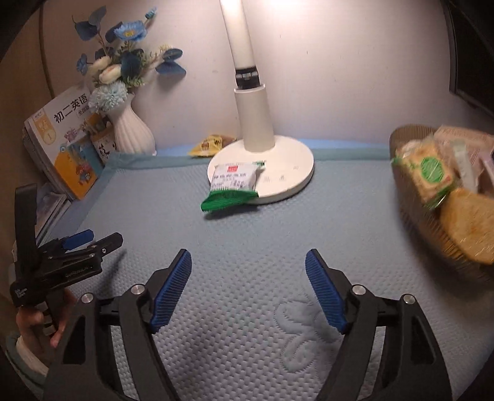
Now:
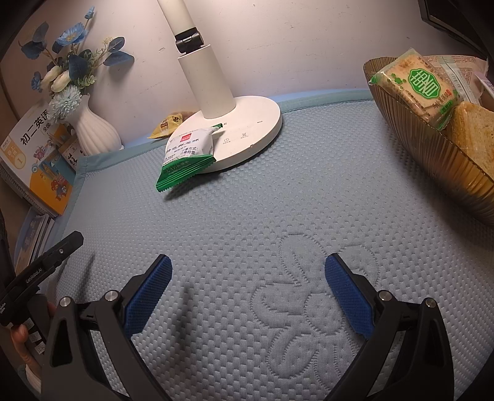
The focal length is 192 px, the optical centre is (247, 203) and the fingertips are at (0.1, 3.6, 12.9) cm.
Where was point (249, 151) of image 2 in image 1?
[284, 193]
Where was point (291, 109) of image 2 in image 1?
[323, 158]
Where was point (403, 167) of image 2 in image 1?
[403, 227]
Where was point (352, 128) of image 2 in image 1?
[370, 186]
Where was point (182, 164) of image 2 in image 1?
[230, 194]
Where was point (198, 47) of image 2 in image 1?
[254, 85]
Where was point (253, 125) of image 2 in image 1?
[290, 169]
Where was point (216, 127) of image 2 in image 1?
[259, 165]
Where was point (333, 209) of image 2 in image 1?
[343, 252]
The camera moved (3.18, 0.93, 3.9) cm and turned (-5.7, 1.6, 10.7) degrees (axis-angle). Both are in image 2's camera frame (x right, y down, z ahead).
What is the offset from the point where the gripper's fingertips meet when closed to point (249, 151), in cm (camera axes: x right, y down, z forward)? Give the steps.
Same point in image 1: (284, 193)
Lens distortion: small
Without the rotation = (284, 193) rotated by (5.7, -1.6, -10.7) degrees = (275, 168)
Disparity in x = 275 - 249 = 26 px
Pixels from centre = 275 - 247 = 28 px
Depth = (focal length * move right - pixels from centre * move ahead) / disparity = (192 * 3.18 - 28 * 3.9) / 26 = (610.56 - 109.2) / 26 = 501.36 / 26 = 19.3 cm
Right of the camera: about 0.2 cm
Down from the camera: about -5.4 cm
From the fingertips = (right, down, depth) - fingertips = (0.2, -5.4, 19.3) - (0.1, 3.6, 12.9) = (0.1, -9.0, 6.4) cm
Would closing now pinch that exact spot? no
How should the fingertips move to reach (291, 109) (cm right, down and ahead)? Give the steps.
Same point in image 1: (323, 158)
Lens distortion: too large to triangulate
Depth by eye: about 23.0 cm
Right of the camera: about 6.0 cm
Down from the camera: about -12.7 cm
From the fingertips = (right, down, depth) - fingertips = (6.0, -12.7, 23.0) - (0.1, 3.6, 12.9) = (5.9, -16.3, 10.1) cm
Would closing now pinch that exact spot? no
